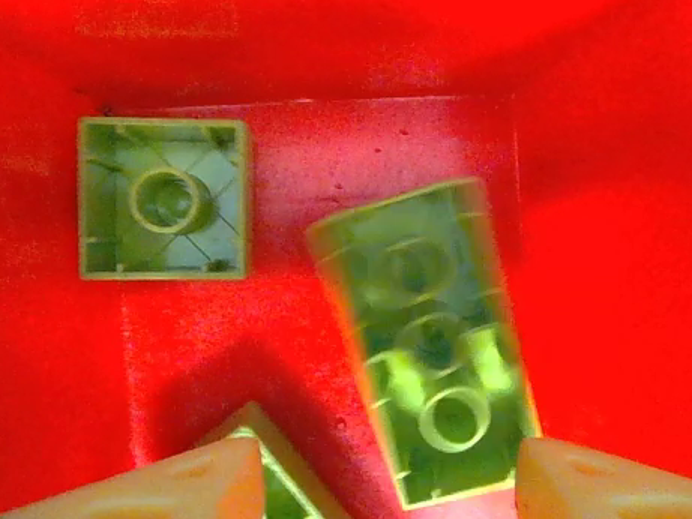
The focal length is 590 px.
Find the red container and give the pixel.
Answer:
[619, 183]

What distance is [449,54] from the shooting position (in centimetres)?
11.2

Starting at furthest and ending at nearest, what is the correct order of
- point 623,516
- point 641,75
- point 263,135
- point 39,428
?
1. point 263,135
2. point 39,428
3. point 641,75
4. point 623,516

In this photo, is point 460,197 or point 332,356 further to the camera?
point 332,356

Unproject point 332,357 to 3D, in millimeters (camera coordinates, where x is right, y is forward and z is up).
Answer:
(-3, 142, -24)

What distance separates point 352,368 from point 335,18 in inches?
3.20

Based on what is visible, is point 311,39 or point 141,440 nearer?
point 311,39

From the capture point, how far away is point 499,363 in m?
0.120

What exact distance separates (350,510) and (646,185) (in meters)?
0.102

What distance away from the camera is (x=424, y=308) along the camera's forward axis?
4.71 inches

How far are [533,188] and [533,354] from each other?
44 mm

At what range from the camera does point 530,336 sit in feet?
0.488

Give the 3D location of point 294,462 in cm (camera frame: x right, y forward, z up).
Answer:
(-1.2, 13.6, -4.6)

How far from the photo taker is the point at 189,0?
0.286 ft

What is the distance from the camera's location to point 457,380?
0.396ft

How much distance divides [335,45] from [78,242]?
67 mm

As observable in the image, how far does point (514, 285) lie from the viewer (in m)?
0.147

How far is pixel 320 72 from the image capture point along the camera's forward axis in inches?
4.74
